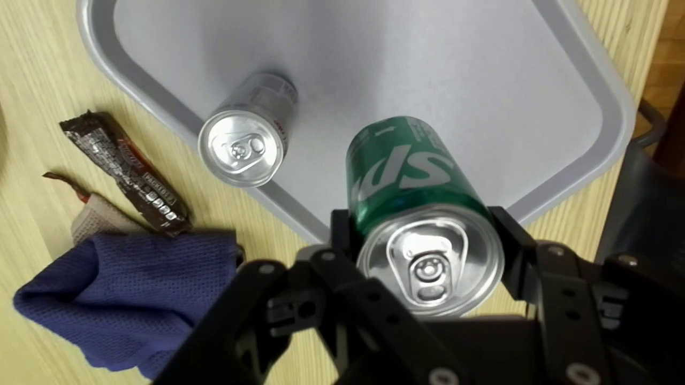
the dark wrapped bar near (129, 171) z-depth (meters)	0.34
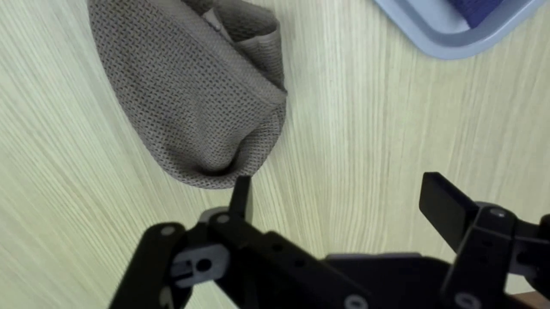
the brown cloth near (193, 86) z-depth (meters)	0.26
